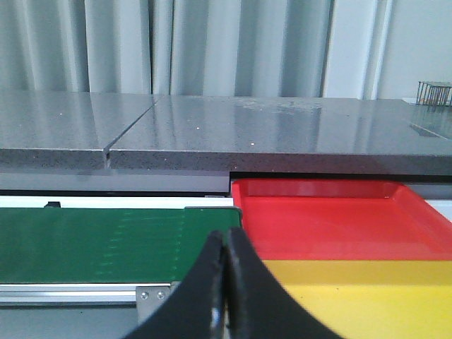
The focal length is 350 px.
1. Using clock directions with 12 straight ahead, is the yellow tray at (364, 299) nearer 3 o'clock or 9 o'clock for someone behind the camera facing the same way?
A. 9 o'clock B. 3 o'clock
B. 3 o'clock
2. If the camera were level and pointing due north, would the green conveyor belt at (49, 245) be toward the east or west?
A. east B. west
B. west
